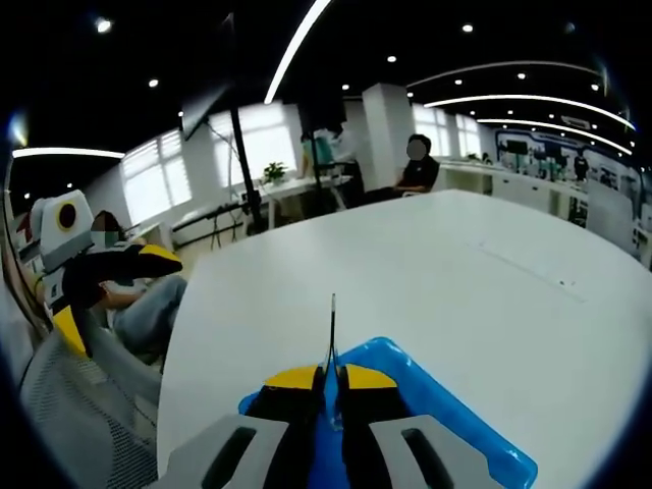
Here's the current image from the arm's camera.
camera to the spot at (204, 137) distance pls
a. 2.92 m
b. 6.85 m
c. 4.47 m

a. 2.92 m

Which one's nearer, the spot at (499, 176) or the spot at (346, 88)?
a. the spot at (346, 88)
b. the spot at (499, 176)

b. the spot at (499, 176)

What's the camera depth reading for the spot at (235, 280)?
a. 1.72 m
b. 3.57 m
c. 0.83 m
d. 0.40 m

d. 0.40 m

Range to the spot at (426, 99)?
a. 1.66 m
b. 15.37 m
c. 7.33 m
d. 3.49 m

d. 3.49 m

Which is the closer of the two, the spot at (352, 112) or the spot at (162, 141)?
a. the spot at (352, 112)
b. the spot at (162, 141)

b. the spot at (162, 141)

